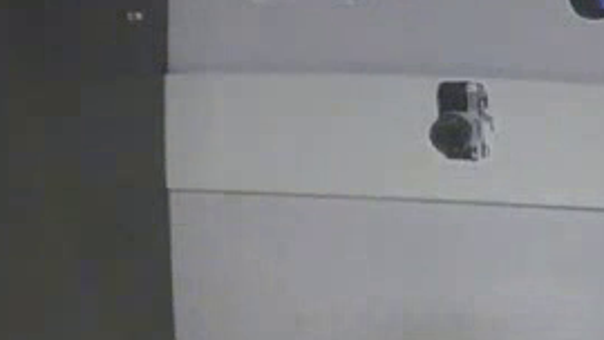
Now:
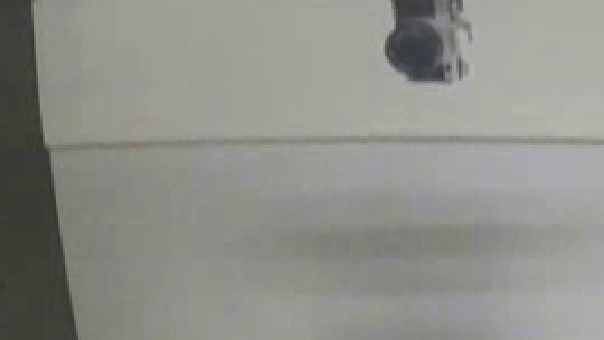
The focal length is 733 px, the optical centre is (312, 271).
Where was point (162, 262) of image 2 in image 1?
[249, 285]
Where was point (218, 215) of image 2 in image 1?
[296, 251]
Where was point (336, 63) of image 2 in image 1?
[392, 142]
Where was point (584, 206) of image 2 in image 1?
[573, 257]
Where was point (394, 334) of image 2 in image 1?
out of view
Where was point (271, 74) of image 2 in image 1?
[345, 148]
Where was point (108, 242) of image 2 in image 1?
[207, 267]
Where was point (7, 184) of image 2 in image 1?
[140, 217]
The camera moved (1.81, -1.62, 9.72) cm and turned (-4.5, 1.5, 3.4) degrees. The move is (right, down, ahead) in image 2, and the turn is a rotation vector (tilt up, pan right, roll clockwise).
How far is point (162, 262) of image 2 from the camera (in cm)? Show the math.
In image 1: (249, 285)
Lens distortion: small
Without the rotation = (249, 285) rotated by (4.5, -1.5, -3.4) degrees = (229, 232)
Parallax in x = 229 - 162 = 67 px
Pixels from centre = 229 - 312 = -83 px
Depth = (focal length × move right - pixels from centre × move ahead) / parallax = (733 × 1.81 - (-83) × 9.72) / 67 = (1326.73 - (-806.76)) / 67 = 2133.49 / 67 = 31.8 cm
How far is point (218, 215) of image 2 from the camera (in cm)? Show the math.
In image 1: (296, 251)
Lens distortion: too large to triangulate
Depth by eye ≈ 30.4 cm
